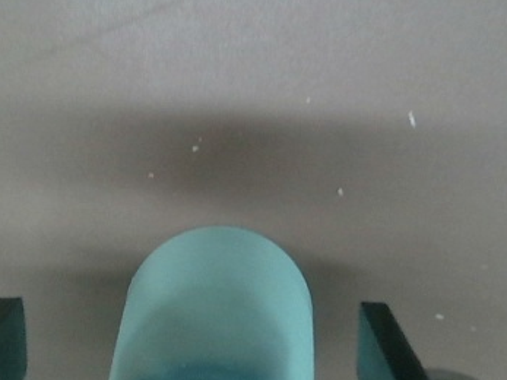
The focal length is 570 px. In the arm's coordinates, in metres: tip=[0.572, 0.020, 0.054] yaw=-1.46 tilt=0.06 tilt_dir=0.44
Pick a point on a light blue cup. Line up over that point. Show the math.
Light blue cup: at (212, 370)
Where the gripper would land: (197, 316)
Gap right in the image ≈ 0.006 m
Gap up in the image ≈ -0.004 m
Image right, in the arm's axes = (cos(yaw), sin(yaw)) = (cos(-1.46), sin(-1.46)) = (0.111, -0.994)
Image up, in the arm's axes = (-sin(yaw), cos(yaw)) = (0.994, 0.111)
Move = gap right * image right + gap up * image up = 0.006 * (0.111, -0.994) + (-0.004) * (0.994, 0.111) = (-0.003, -0.006) m
New position = tip + move = (0.572, 0.020) + (-0.003, -0.006) = (0.569, 0.014) m
Length of the move = sqrt((-0.003)^2 + (-0.006)^2) = 0.007 m
Lined up to begin with (within 0.02 m)? 0.007 < 0.02, so yes
